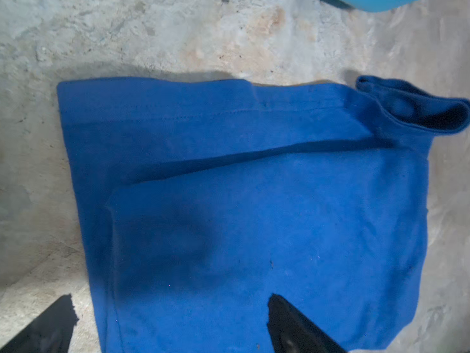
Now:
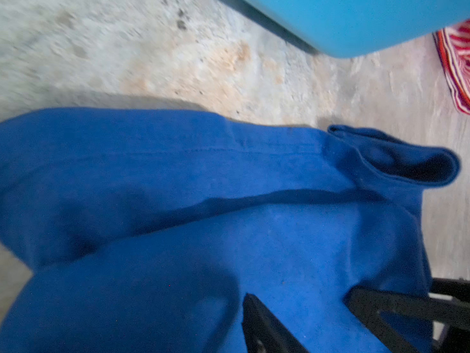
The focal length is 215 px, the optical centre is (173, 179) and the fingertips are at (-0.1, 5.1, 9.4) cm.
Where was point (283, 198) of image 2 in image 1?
[303, 148]
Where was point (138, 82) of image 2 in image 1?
[192, 51]
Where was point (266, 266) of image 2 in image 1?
[286, 201]
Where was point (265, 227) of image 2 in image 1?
[285, 171]
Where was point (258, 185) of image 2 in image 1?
[279, 138]
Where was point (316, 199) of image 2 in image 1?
[333, 148]
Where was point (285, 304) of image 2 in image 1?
[302, 231]
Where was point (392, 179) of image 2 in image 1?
[409, 127]
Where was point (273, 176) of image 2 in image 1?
[294, 130]
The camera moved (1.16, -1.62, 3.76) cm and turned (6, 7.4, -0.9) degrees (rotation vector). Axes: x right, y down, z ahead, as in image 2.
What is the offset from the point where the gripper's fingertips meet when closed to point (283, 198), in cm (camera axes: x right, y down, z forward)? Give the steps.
Match in image 1: (303, 148)
Lens distortion: small, but non-square pixels can throw off triangulation
Depth by eye ≈ 13.4 cm
Right of the camera = (x - centre x) * depth / focal length = (283 - 173) * 13.4 / 215 = 6.9 cm
Down from the camera = (y - centre y) * depth / focal length = (198 - 179) * 13.4 / 215 = 1.2 cm
Offset = (right, down, depth) - fingertips = (6.9, 1.2, 13.4) - (-0.1, 5.1, 9.4) = (7.0, -3.9, 4.0) cm
Between the fingers? no
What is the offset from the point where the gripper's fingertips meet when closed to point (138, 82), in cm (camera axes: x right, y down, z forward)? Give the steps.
Match in image 1: (192, 51)
Lens distortion: small
Without the rotation = (192, 51) rotated by (-6, -7.4, 0.9) degrees = (166, 80)
Shift in x = 166 - 138 = 28 px
Pixels from centre = 166 - 173 = -7 px
Depth = (focal length * move right - pixels from centre * move ahead) / shift = (215 * 1.16 - (-7) * 3.76) / 28 = (249.4 - (-26.32)) / 28 = 275.72 / 28 = 9.8 cm
Right of the camera ≈ -1.6 cm
Down from the camera ≈ -4.1 cm
Offset = (right, down, depth) - fingertips = (-1.6, -4.1, 9.8) - (-0.1, 5.1, 9.4) = (-1.5, -9.2, 0.4) cm
Between the fingers? no
